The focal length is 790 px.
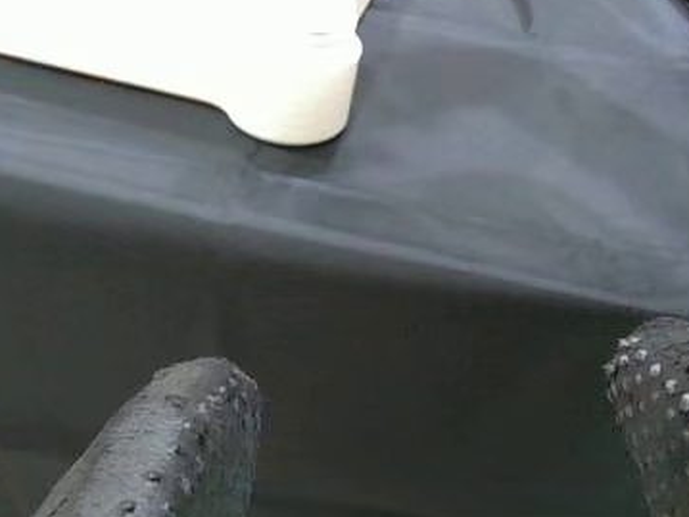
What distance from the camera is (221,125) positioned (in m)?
0.36

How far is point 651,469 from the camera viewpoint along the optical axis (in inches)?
3.60

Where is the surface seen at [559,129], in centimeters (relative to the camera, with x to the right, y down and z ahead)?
(10.5, -6.2, 38.0)

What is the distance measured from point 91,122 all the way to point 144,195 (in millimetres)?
51

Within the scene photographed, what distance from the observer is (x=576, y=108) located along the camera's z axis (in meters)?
0.40

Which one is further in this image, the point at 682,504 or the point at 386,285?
the point at 386,285

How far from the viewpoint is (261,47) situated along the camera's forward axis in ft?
1.13

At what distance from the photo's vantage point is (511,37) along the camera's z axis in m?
0.45

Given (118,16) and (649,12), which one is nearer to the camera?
(118,16)

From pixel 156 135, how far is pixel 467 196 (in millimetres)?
138

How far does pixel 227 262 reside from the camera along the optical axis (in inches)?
12.83

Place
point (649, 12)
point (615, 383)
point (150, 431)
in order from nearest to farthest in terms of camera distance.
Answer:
1. point (150, 431)
2. point (615, 383)
3. point (649, 12)

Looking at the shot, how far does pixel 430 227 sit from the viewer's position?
0.32m

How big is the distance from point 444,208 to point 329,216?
48 mm

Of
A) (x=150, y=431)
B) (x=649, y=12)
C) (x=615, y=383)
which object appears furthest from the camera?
(x=649, y=12)

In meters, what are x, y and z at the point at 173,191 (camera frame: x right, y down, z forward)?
(-0.070, -0.027, 0.328)

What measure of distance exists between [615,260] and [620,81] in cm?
15.4

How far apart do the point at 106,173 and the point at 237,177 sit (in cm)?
5.3

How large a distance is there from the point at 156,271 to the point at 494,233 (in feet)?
0.47

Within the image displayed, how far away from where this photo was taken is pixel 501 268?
0.31 m

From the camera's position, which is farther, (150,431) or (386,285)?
(386,285)

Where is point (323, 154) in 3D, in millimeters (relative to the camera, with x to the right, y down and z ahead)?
(-9, -45, 346)

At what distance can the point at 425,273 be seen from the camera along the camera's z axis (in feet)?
1.02
